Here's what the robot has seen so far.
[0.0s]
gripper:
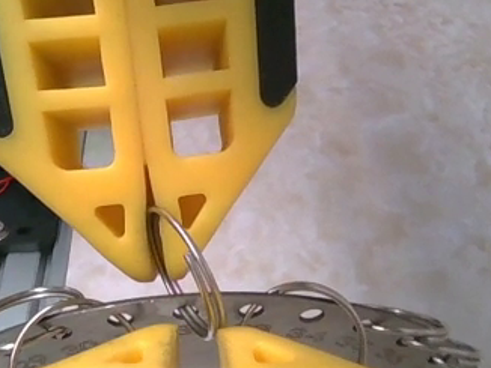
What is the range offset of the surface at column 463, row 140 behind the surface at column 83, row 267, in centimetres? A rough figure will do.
Estimated 8 cm.
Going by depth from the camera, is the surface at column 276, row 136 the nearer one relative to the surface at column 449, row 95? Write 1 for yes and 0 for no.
1
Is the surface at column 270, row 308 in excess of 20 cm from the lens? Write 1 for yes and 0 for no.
0
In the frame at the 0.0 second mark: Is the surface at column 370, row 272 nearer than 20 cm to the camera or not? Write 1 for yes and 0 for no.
0
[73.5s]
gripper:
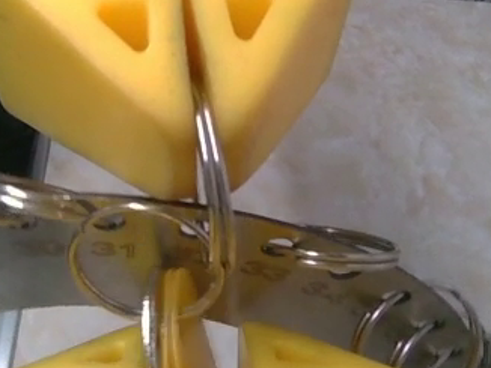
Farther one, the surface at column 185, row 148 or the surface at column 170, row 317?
The surface at column 170, row 317 is the more distant one.
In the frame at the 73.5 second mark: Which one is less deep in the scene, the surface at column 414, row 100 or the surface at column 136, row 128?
That would be the surface at column 136, row 128.
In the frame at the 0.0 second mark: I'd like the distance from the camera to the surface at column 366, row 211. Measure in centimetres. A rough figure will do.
The depth is 41 cm.
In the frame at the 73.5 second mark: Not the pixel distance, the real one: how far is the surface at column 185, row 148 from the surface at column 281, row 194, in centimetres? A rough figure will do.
About 41 cm.
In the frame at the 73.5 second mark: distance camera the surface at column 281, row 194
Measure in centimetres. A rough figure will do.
I'd say 46 cm.
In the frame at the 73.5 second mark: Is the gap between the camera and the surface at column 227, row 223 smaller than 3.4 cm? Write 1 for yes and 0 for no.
0
